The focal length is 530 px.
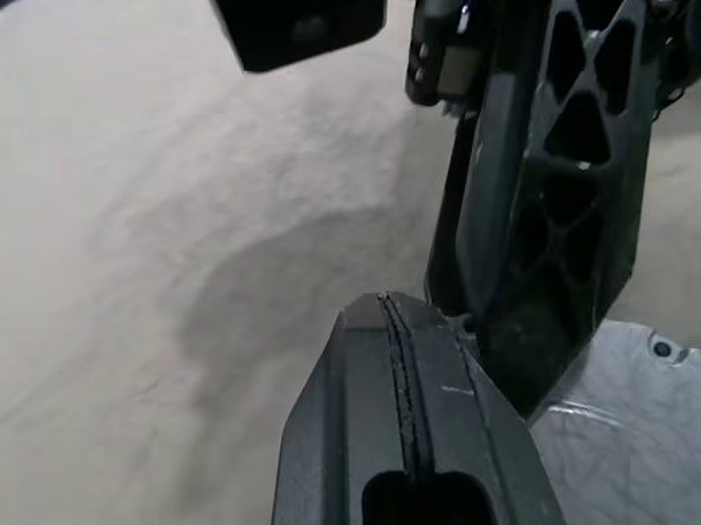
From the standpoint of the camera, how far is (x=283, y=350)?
147 mm

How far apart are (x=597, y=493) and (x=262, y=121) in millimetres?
174

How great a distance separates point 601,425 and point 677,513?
0.016 meters

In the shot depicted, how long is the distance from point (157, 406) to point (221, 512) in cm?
3.7

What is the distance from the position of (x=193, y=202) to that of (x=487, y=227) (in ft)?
0.438

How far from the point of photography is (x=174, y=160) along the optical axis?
0.211 meters

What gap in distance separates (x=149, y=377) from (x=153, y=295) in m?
0.031

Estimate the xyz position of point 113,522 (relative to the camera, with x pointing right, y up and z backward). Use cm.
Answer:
(-5.9, -6.5, -12.7)

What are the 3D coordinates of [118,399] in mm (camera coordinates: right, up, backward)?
(-67, -40, -149)

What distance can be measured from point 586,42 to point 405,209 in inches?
3.41

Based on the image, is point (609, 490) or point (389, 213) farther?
point (389, 213)

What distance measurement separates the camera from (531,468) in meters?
0.062

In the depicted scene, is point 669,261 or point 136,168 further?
point 136,168

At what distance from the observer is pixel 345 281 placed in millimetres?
158

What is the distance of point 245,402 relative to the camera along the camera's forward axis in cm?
13.9

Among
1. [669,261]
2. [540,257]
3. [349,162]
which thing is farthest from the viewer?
[349,162]

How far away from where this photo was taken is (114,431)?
143mm

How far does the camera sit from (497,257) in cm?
8.7

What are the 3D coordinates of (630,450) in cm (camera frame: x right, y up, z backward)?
(4.7, -3.2, -8.9)

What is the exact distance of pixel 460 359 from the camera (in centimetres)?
7.4

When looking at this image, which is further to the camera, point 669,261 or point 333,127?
point 333,127

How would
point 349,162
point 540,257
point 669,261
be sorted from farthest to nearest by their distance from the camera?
1. point 349,162
2. point 669,261
3. point 540,257

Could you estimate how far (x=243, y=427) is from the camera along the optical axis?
0.442 ft
